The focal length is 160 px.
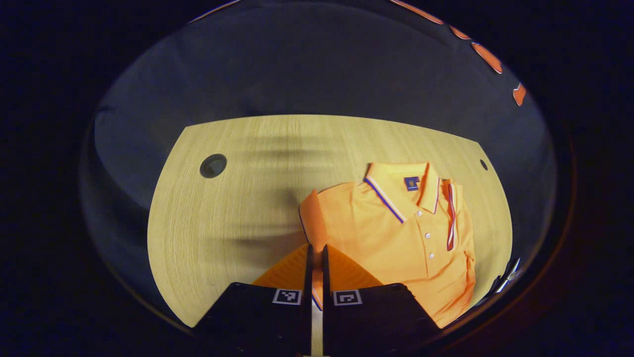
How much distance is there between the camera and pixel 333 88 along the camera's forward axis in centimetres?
27.1

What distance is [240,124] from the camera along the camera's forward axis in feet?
1.050

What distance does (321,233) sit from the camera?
0.151 metres

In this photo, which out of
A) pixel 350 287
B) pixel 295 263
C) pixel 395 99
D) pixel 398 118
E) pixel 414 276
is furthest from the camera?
pixel 398 118

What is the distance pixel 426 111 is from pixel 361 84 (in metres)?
0.206

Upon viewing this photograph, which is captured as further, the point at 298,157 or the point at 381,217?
the point at 298,157

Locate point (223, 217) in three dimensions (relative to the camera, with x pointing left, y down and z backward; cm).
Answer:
(14.4, 6.4, -20.8)

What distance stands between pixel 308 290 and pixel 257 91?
363 mm

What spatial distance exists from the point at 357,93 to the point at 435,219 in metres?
0.328

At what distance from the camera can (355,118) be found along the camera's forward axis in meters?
0.360

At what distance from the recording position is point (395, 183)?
0.261 metres

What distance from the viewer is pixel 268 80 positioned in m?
0.241

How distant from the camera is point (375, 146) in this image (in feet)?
1.049

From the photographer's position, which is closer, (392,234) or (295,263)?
(295,263)

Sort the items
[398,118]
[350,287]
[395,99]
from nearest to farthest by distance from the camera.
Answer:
[350,287] < [395,99] < [398,118]

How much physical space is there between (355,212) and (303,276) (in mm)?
159

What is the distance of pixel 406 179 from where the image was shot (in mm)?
276

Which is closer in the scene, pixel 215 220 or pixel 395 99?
pixel 215 220

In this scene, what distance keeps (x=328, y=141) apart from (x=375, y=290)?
0.974 ft

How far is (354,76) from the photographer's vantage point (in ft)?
0.784

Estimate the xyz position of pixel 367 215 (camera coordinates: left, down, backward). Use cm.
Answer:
(-7.8, 6.0, -23.0)

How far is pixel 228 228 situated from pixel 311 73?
1.099ft

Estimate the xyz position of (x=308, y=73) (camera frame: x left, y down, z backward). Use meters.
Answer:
(0.016, -0.231, -0.233)
